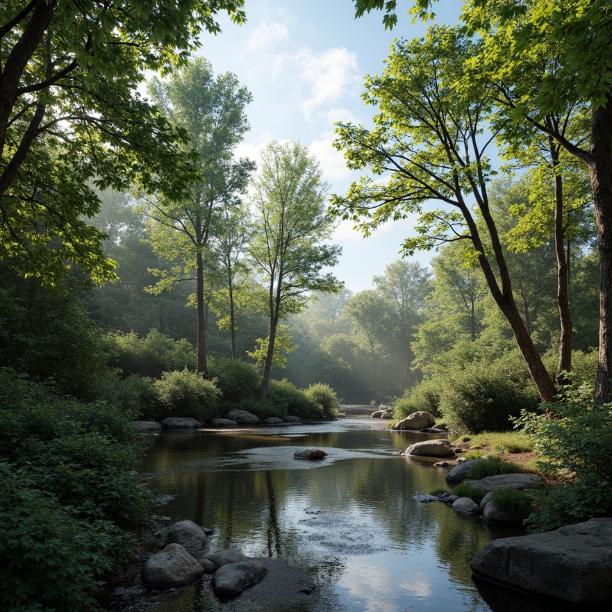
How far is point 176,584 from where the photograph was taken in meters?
5.13

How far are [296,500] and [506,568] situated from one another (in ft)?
15.7

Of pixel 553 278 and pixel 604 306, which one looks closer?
pixel 604 306

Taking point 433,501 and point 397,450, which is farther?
point 397,450

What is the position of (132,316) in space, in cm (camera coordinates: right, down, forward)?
(-1790, 106, 4234)

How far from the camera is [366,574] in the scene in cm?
567

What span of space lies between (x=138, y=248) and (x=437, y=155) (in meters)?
40.2

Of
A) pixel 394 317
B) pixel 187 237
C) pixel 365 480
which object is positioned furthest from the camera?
pixel 394 317

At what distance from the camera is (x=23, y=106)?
787 cm

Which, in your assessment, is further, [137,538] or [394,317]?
[394,317]

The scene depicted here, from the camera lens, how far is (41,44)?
8.08m

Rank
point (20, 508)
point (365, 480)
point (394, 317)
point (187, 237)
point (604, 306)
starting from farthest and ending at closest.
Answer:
point (394, 317) > point (187, 237) > point (365, 480) > point (604, 306) > point (20, 508)

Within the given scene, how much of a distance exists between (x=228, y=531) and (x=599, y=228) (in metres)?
8.95

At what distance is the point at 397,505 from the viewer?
8.98 metres

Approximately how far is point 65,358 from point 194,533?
1022 centimetres

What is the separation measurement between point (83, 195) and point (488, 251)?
16664 millimetres

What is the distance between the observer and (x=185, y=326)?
46.3 m

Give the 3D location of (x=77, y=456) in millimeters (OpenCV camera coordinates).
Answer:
(-3286, 2153, 5896)

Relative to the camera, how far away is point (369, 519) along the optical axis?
8005 millimetres

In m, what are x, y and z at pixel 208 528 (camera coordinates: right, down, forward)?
(-1.70, 3.84, 7.18)

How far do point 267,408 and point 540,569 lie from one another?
2393 centimetres

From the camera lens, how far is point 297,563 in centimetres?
592

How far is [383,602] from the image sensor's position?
4913 mm
